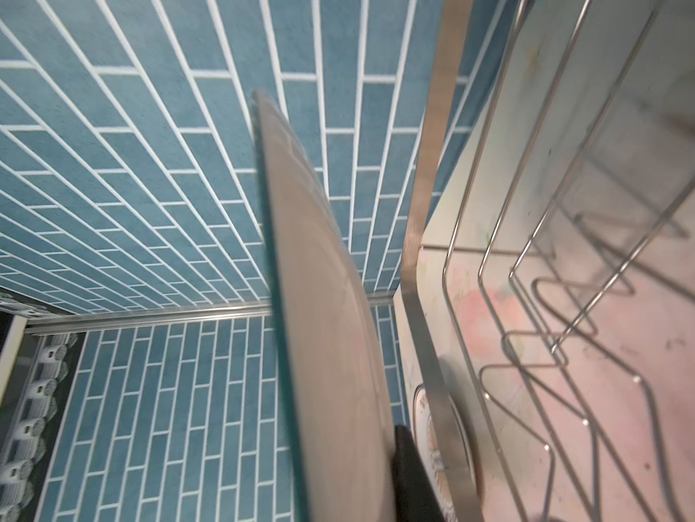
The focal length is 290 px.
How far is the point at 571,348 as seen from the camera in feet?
0.65

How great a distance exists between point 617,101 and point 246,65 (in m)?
0.30

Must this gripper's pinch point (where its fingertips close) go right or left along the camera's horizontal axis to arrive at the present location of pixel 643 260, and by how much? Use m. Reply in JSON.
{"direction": "right", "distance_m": 0.154}

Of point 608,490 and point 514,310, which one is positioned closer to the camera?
point 608,490

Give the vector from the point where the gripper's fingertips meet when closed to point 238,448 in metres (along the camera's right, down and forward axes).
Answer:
(-0.269, 0.374, 0.631)

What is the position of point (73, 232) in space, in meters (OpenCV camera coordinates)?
(-0.436, -0.041, 0.517)

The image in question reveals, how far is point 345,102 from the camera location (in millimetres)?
336

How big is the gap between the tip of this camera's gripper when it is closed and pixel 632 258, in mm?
174

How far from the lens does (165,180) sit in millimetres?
428

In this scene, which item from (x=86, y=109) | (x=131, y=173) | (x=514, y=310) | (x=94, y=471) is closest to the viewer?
(x=514, y=310)

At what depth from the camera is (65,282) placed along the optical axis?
66.4 centimetres

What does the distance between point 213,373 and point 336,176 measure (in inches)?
24.75

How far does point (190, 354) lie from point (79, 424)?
0.869 ft

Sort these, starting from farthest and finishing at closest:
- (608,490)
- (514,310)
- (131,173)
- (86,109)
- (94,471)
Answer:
1. (94,471)
2. (131,173)
3. (86,109)
4. (514,310)
5. (608,490)

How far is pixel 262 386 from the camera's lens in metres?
0.78

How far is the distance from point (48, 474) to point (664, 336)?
1.09 meters

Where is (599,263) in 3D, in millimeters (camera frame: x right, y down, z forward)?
(161, 1, 173)

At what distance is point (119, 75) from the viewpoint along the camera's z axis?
304mm

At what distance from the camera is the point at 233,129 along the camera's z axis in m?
0.36

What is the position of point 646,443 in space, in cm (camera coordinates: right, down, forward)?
(16.8, 9.6, 14.5)

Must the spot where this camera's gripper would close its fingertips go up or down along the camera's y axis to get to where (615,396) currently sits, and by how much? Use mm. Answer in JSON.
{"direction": "down", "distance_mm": 24}

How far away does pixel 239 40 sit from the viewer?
0.28m

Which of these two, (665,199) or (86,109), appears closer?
(665,199)

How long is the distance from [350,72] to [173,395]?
2.667 ft

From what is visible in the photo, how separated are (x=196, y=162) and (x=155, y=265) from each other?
0.32 meters

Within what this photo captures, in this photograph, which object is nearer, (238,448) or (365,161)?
(365,161)

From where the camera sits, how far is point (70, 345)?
0.83 metres
